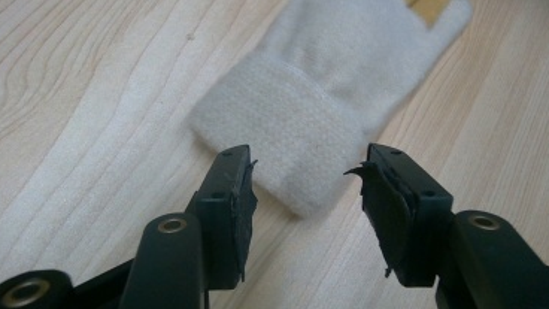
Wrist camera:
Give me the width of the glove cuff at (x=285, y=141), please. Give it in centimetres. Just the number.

4

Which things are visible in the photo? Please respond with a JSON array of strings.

["grey knitted glove or mitten", "light wood-grain surface", "black gripper fingers", "yellowish-brown patch"]

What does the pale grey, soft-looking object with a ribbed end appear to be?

A knitted glove or mitten

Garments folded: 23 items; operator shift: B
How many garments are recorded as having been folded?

The record states that 23 items have been folded.

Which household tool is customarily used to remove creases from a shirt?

A clothes iron

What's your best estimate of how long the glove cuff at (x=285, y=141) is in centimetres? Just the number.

7

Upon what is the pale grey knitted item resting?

The pale grey knitted item is resting on a light wood-grain surface.

